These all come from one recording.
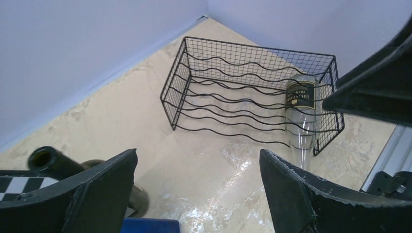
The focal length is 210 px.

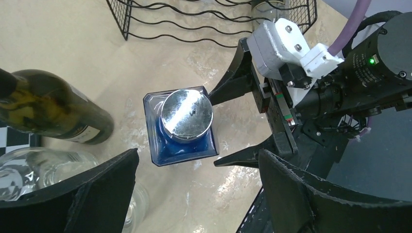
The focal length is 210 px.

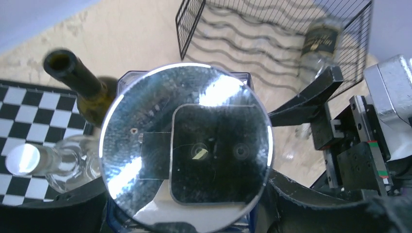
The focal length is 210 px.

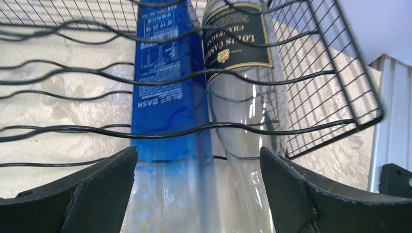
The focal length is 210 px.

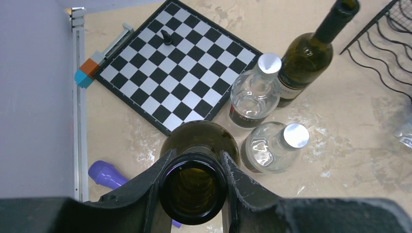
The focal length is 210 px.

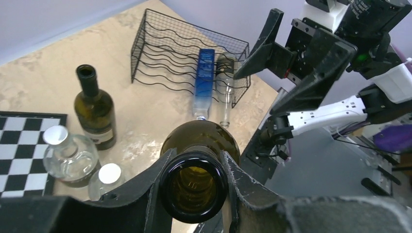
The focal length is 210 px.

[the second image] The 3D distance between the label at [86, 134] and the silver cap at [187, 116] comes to 0.25 meters.
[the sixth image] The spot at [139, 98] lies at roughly 0.67 meters from the camera.
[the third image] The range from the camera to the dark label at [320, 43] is 0.47 meters.
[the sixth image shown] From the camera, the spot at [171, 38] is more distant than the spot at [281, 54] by 0.51 meters.
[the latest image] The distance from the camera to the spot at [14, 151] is 0.48 meters.
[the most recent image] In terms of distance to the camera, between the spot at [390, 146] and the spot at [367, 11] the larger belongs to the spot at [390, 146].
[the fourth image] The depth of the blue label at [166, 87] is 0.18 meters.
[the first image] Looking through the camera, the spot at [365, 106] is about 0.19 meters away.
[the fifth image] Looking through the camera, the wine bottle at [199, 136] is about 0.16 meters away.
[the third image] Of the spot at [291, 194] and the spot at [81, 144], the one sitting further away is the spot at [81, 144].
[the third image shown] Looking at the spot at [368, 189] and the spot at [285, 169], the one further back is the spot at [285, 169].
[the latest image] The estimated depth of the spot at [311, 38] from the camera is 0.30 meters.
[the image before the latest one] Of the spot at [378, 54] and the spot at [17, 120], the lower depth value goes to the spot at [17, 120].
